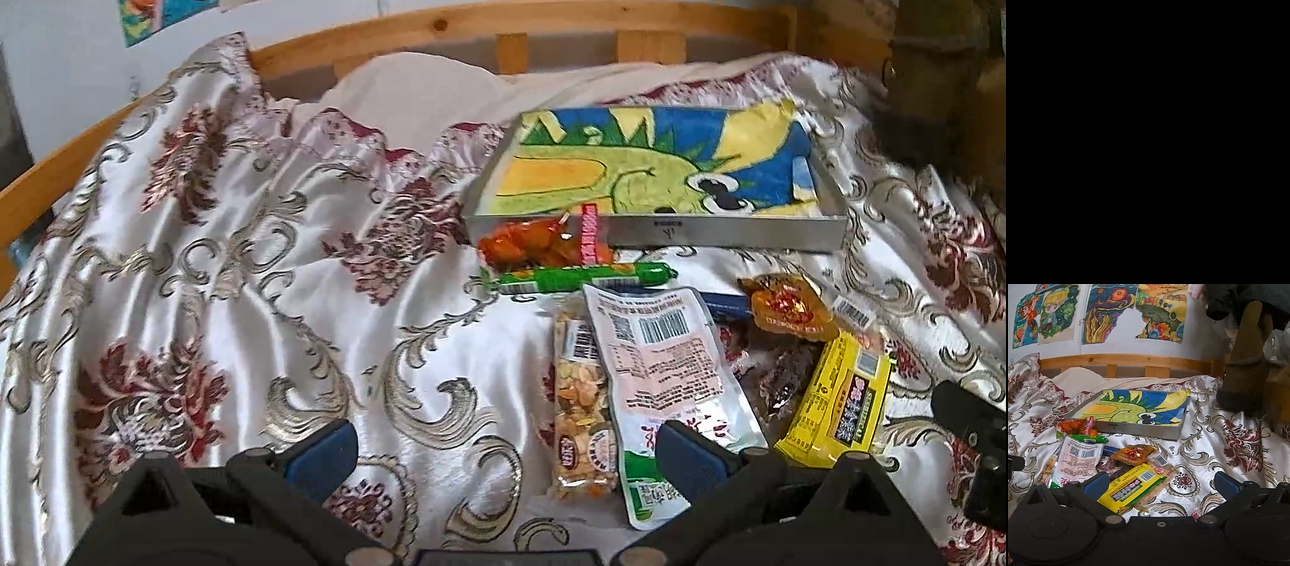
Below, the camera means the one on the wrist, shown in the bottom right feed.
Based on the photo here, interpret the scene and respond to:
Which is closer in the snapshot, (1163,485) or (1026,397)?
(1163,485)

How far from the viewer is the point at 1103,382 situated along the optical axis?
705 mm

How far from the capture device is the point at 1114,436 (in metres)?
0.394

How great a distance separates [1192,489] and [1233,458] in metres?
0.137

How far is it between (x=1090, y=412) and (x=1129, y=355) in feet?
1.169

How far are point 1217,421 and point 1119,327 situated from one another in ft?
2.193

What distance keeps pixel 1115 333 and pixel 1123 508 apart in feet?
2.617

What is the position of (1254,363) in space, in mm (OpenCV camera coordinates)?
(268, -165, 334)

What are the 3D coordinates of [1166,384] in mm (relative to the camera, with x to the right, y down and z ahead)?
(70, -172, 671)

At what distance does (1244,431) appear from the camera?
1.133ft

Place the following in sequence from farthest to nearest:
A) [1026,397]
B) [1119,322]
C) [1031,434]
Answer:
1. [1119,322]
2. [1026,397]
3. [1031,434]

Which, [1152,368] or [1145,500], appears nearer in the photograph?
[1145,500]

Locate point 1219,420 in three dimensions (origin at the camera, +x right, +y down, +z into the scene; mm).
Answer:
(183, -13, 400)

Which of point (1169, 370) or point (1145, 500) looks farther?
point (1169, 370)

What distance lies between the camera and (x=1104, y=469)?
309 millimetres

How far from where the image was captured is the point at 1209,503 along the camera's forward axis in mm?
216

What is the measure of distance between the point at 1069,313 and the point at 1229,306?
30.79 inches

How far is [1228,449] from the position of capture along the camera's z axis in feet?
1.135

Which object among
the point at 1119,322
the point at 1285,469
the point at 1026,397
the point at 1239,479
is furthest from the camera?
the point at 1119,322

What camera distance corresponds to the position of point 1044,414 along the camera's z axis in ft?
1.661

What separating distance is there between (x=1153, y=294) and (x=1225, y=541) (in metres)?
0.929

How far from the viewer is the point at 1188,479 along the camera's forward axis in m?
0.278

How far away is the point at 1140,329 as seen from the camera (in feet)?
2.375
